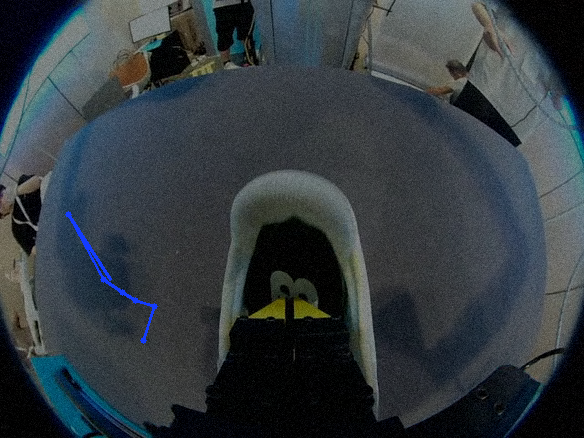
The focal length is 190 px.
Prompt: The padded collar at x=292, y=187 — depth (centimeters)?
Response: ~5.9 cm.

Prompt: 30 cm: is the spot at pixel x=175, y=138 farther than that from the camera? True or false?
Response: False.

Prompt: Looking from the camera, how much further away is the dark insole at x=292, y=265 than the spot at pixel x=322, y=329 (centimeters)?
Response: ~2.7 cm.

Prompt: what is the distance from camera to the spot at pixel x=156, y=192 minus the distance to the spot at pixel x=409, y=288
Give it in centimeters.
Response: ~3.0 cm.

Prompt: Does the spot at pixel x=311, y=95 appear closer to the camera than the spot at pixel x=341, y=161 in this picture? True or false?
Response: False.

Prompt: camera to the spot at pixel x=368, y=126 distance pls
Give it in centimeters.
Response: ~20.9 cm.

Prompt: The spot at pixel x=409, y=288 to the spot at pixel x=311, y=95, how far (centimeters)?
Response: ~26.7 cm.

